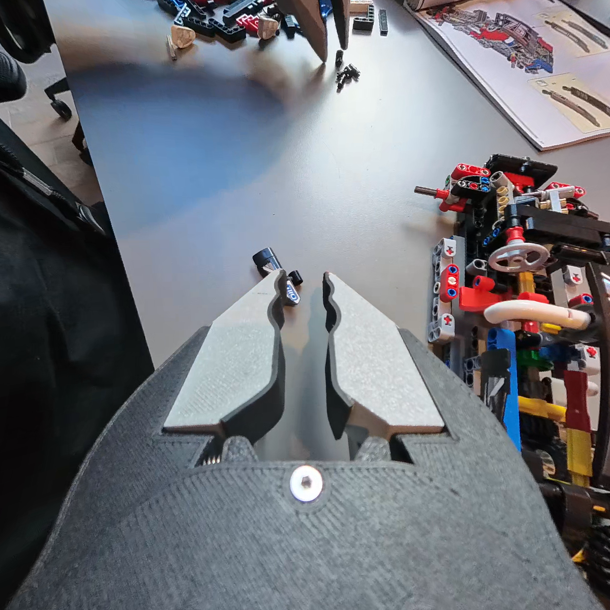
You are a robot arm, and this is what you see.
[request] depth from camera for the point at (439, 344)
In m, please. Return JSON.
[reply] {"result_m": 0.167}
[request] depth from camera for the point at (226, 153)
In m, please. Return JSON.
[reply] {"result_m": 0.224}
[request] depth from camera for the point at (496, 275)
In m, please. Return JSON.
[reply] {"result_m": 0.156}
